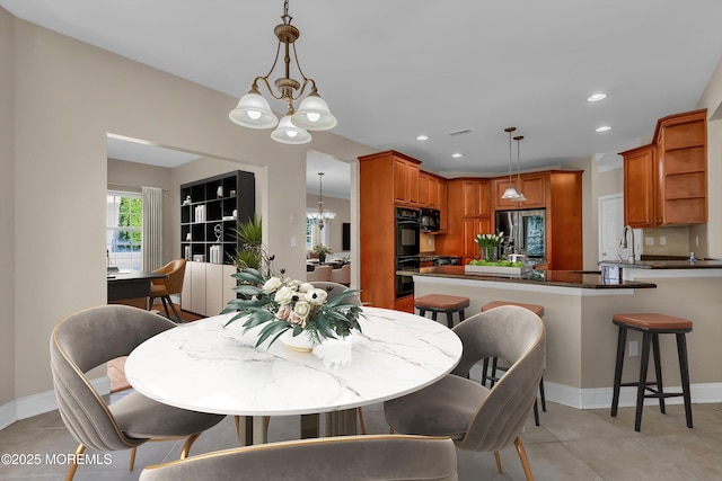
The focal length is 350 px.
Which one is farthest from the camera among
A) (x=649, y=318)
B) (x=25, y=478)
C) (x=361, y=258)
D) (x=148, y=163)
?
(x=148, y=163)

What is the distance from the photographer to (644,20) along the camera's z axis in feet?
7.59

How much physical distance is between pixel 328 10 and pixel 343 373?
2.18 metres

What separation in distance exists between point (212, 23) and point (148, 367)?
7.45 feet

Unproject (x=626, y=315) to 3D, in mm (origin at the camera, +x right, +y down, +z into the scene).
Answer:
(1818, 517, 2379)

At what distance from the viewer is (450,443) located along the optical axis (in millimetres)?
646

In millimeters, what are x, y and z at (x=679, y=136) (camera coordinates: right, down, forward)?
(3148, -1025, 3434)

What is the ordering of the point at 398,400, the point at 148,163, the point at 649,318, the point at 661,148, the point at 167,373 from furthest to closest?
the point at 148,163 → the point at 661,148 → the point at 649,318 → the point at 398,400 → the point at 167,373

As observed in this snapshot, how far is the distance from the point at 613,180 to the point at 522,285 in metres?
4.46

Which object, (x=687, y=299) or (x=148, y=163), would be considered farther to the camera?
(x=148, y=163)

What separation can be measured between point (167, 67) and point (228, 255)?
2.67 meters

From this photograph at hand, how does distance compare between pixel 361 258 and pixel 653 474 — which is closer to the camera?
pixel 653 474

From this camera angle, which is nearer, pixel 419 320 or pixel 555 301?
pixel 419 320

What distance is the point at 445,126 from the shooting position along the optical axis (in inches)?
174

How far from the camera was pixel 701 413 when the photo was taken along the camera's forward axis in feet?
7.73

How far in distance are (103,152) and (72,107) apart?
341mm

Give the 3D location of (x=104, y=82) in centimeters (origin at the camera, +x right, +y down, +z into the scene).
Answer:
(-196, -121, 266)

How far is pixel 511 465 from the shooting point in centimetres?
179

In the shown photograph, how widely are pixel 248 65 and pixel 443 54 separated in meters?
1.60

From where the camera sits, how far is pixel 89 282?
2.58 metres

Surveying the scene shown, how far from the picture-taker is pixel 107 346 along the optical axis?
1543mm

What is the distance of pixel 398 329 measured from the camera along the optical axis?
157cm

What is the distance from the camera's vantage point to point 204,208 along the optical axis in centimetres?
552
